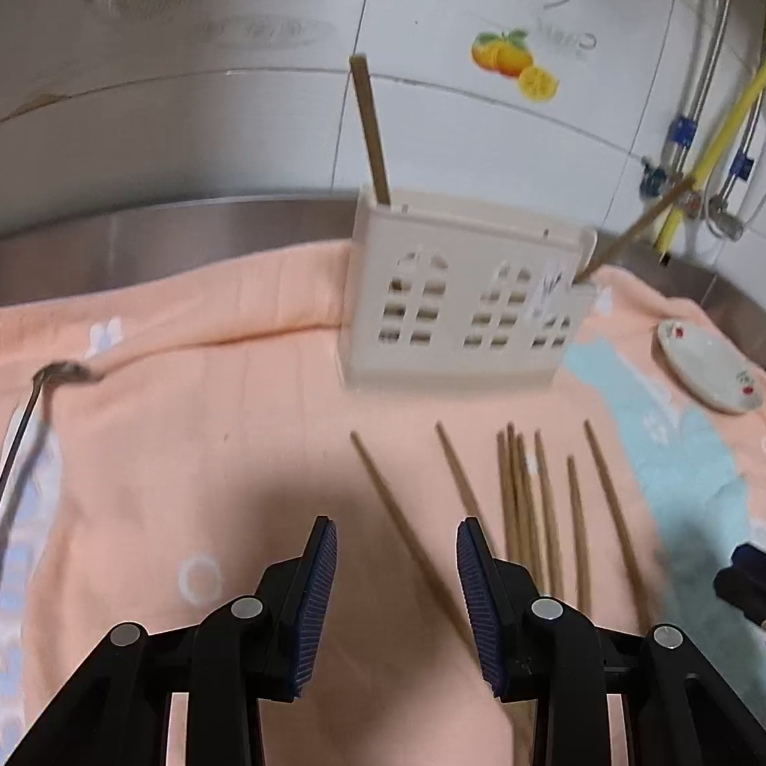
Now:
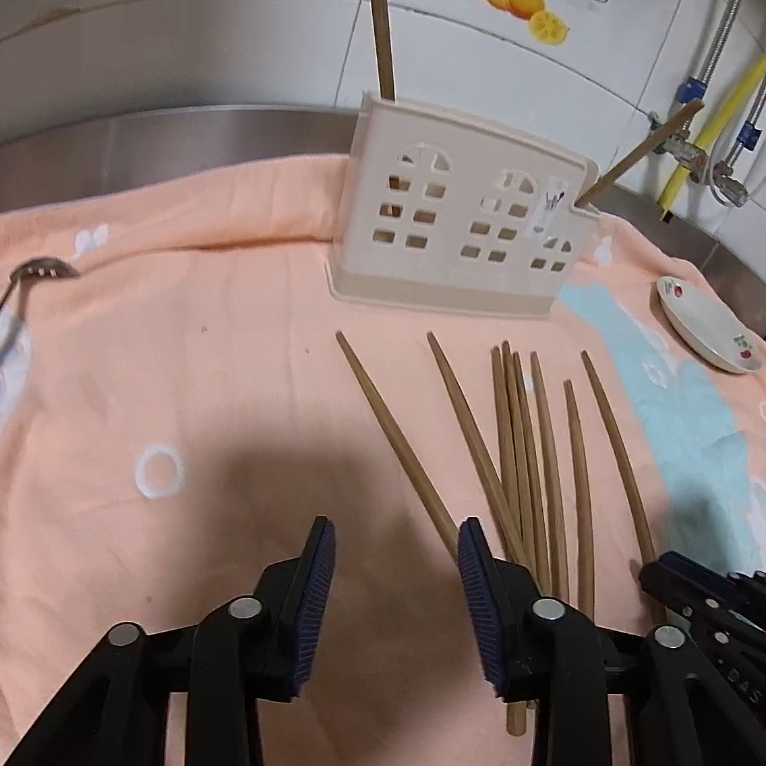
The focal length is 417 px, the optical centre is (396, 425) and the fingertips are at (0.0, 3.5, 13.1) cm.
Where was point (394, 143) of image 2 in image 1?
[393, 249]
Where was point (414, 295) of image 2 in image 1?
[422, 385]
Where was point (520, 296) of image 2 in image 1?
[523, 373]
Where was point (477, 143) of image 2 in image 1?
[472, 242]
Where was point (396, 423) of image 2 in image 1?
[408, 523]
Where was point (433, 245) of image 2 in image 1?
[437, 339]
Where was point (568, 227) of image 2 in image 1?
[567, 304]
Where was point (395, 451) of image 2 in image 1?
[409, 548]
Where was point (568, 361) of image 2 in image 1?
[570, 434]
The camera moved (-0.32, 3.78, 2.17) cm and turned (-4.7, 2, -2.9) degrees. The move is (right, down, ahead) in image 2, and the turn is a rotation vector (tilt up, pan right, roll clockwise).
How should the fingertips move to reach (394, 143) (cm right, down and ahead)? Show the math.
In image 1: (393, 249)
Lens distortion: too large to triangulate
Depth by eye ≈ 19.8 cm
Right of the camera ≈ -0.1 cm
Down from the camera ≈ -16.1 cm
From the fingertips = (right, down, depth) - fingertips = (-0.1, -16.1, 19.8) - (0.0, 3.5, 13.1) = (-0.1, -19.6, 6.7) cm
Is that point where the fingertips would close? no
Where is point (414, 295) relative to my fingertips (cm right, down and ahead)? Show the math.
In image 1: (422, 385)
Lens distortion: too large to triangulate
Depth by eye ≈ 28.8 cm
Right of the camera ≈ 1.3 cm
Down from the camera ≈ -9.3 cm
From the fingertips = (right, down, depth) - fingertips = (1.3, -9.3, 28.8) - (0.0, 3.5, 13.1) = (1.3, -12.8, 15.7) cm
Is that point where the fingertips would close? no
